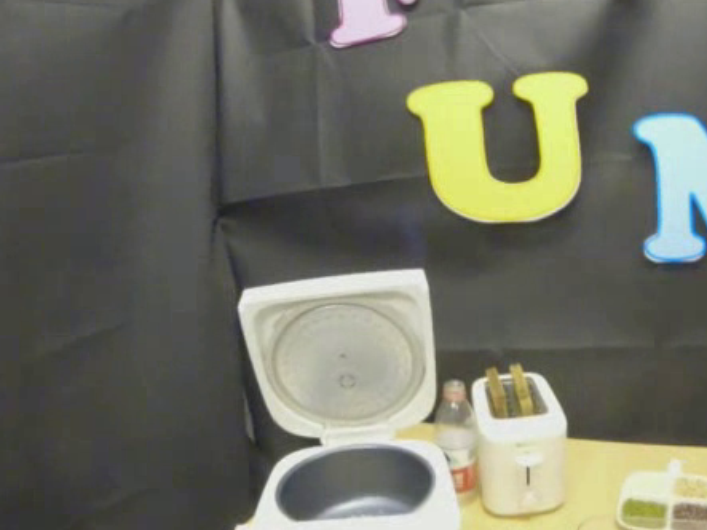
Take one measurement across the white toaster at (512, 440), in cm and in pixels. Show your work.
Real span ~ 13.8 cm
Edge pixels: (476, 445), (566, 435)
Apparent span = sqrt((566 - 476)**2 + (445 - 435)**2) = 91 px
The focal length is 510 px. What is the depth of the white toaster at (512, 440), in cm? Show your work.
Depth = focal length * real span / apparent span = 510 * 13.8 / 91 = 77.3 cm
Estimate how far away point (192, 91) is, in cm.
111.4
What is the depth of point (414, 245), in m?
1.080
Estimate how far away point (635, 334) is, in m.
0.950
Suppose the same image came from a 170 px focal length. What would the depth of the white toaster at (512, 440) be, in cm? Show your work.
Depth = focal length * real span / apparent span = 170 * 13.8 / 91 = 25.8 cm
